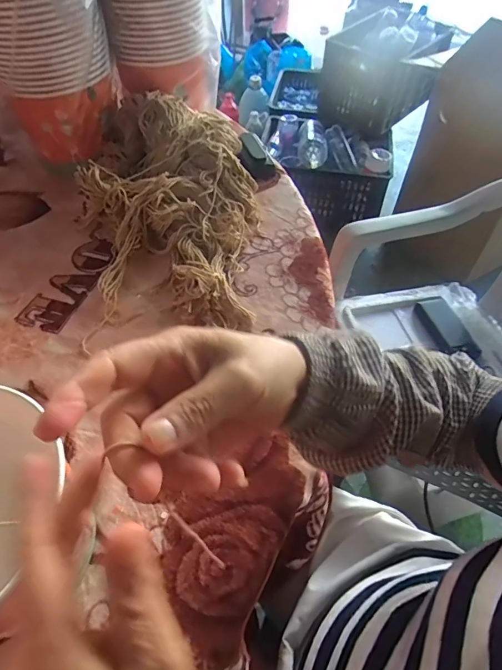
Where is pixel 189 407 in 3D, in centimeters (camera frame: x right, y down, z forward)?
(-2.9, 3.4, 19.7)

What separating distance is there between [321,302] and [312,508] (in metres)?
0.242

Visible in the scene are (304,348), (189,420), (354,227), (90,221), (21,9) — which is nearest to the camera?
(189,420)

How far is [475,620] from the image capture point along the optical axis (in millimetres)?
260

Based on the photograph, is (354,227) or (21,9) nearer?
(21,9)

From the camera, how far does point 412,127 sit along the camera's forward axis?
186.7 centimetres

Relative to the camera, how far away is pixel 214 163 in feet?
1.912

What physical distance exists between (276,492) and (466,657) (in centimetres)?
18.1

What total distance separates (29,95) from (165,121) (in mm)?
174

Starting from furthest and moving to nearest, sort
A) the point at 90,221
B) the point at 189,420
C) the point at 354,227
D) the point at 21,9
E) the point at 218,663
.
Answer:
the point at 354,227 > the point at 90,221 > the point at 21,9 > the point at 218,663 > the point at 189,420

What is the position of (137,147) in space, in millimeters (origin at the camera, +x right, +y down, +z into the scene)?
(-168, -278, 633)

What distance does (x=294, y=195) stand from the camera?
2.145ft

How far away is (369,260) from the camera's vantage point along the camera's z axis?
1.615 meters

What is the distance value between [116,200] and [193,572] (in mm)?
449

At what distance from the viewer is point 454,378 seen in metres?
0.360

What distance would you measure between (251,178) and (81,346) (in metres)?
0.326

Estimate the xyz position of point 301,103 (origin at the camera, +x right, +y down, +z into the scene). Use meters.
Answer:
(0.212, -0.979, 1.799)

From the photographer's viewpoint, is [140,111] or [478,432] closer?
[478,432]

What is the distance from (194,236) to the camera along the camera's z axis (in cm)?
56.4

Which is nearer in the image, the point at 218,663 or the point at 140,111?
the point at 218,663

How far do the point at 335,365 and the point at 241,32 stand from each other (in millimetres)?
2672

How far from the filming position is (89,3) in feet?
1.626

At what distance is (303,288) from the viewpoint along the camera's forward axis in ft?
1.775
